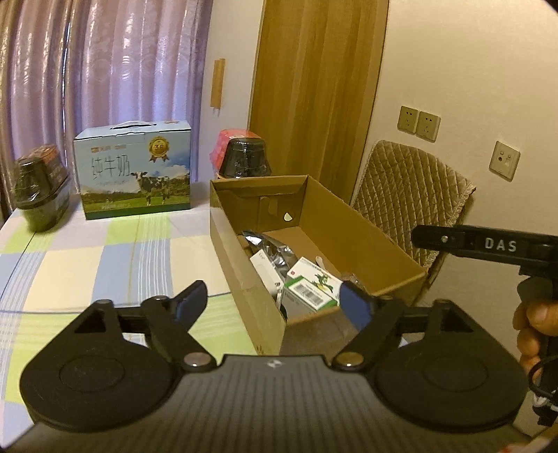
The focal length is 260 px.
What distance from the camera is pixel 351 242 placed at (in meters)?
0.438

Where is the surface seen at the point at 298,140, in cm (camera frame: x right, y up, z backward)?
(8.2, 27.1, -84.2)

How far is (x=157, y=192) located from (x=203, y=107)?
0.925m

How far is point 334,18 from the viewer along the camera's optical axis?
65.2 centimetres

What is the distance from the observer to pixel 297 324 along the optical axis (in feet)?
0.716

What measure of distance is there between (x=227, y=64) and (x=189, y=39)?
0.515 m

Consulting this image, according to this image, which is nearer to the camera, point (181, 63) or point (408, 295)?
point (408, 295)

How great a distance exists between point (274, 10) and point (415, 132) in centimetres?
60.2

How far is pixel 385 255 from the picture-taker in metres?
0.362

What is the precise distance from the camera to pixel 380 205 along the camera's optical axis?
2.835 ft

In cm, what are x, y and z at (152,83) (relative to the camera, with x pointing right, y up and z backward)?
(-66.7, 75.7, -116.7)

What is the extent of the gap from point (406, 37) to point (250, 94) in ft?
2.042

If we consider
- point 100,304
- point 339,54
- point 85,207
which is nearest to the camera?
point 100,304

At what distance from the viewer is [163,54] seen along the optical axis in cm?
110.7

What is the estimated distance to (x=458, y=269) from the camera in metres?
0.666

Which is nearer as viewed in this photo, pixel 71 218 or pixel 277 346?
pixel 277 346

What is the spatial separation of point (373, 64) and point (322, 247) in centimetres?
75.6

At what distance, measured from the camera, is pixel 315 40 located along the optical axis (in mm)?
674

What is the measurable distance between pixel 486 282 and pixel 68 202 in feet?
3.979

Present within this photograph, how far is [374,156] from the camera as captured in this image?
0.875 meters

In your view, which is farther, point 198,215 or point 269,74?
point 269,74

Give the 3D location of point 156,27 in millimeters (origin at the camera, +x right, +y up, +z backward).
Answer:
(-638, 1055, -1014)

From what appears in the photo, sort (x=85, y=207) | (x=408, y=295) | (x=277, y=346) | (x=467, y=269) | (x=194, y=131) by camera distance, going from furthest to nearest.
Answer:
1. (x=194, y=131)
2. (x=467, y=269)
3. (x=85, y=207)
4. (x=408, y=295)
5. (x=277, y=346)
